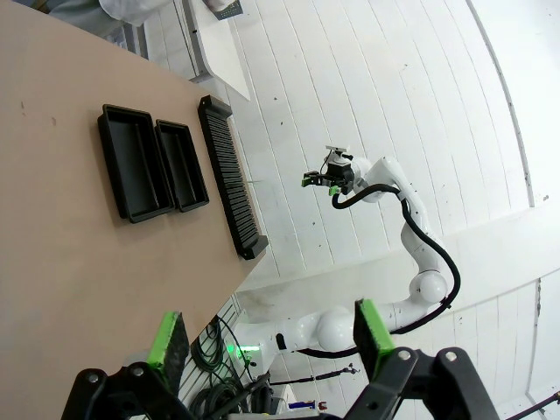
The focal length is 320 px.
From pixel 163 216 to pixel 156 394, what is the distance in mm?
507

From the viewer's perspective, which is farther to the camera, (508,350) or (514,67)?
(508,350)

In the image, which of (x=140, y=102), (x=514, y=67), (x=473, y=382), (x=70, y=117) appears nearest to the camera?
(x=473, y=382)

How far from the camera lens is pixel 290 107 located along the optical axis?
6.604ft

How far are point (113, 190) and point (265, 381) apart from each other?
0.957 meters

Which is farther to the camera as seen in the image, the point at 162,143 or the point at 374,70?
the point at 374,70

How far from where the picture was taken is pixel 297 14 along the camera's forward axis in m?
1.904

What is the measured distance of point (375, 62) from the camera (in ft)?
6.061

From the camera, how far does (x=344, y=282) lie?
1.971m

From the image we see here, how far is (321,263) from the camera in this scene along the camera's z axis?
2.075m

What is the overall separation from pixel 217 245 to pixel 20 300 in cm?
53.4

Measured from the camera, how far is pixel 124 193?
434 mm

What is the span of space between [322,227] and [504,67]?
1737 mm

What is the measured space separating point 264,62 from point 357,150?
0.873m

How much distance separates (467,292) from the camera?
1.782 meters

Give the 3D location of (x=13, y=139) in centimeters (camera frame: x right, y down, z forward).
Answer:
(-30.6, -8.6, 26.5)

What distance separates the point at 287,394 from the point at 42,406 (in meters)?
1.134

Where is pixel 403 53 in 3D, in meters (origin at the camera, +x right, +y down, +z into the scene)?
(0.827, -1.058, 1.794)

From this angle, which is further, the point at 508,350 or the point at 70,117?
the point at 508,350

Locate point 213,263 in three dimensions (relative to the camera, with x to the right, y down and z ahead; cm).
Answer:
(-15.2, 11.5, 71.5)

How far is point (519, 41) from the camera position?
1.553m

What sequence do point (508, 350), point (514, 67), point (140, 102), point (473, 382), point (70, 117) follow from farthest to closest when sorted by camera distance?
point (508, 350) > point (514, 67) > point (140, 102) > point (70, 117) > point (473, 382)

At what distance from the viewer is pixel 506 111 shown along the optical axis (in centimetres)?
166.6
